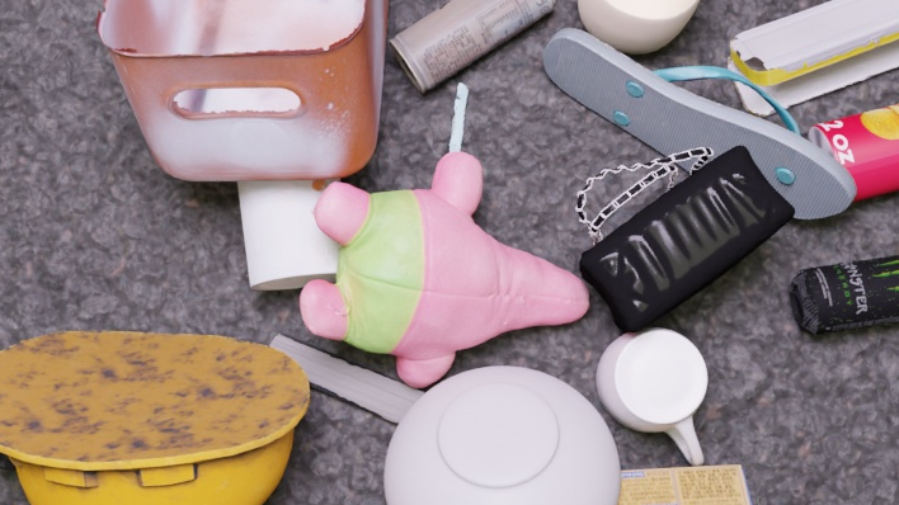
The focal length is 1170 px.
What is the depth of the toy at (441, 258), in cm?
89.9
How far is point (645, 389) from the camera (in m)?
0.845
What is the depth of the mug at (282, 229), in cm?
93.0
